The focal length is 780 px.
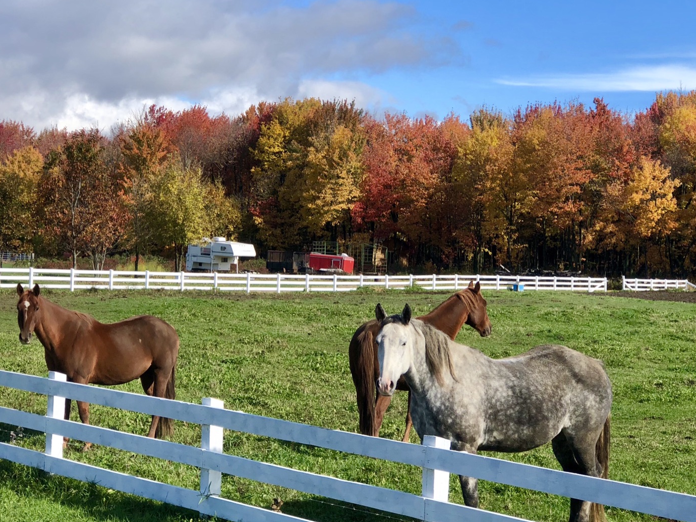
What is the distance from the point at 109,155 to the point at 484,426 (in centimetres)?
7316

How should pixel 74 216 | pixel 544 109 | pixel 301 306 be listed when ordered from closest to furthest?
pixel 301 306, pixel 74 216, pixel 544 109

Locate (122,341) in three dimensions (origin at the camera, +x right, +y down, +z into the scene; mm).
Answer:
(-2794, 1001, 9565)

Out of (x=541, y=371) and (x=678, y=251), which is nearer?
(x=541, y=371)

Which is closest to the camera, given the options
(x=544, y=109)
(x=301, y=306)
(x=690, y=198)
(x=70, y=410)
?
(x=70, y=410)

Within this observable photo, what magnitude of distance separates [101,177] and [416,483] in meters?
34.8

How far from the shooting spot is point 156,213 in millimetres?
53971

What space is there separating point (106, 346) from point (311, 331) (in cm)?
1260

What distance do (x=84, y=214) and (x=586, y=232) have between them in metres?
34.6

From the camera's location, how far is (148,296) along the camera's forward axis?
91.5 feet

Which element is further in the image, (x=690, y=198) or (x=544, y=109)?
(x=544, y=109)

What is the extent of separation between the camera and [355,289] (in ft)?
119

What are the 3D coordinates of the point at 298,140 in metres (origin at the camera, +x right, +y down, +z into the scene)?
(-4.42, -10.66, 68.97)

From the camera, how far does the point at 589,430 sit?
660 cm

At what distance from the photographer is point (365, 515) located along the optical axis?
6.87 m

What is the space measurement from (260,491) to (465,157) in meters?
52.7

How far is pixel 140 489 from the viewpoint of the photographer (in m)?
6.62

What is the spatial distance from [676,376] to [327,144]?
47411 mm

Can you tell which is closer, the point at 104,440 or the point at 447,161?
the point at 104,440

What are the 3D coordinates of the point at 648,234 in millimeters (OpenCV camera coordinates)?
(19906, -1742, 52317)

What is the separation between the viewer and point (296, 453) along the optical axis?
363 inches

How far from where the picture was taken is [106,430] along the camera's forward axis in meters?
7.04

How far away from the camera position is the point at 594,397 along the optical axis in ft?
21.7
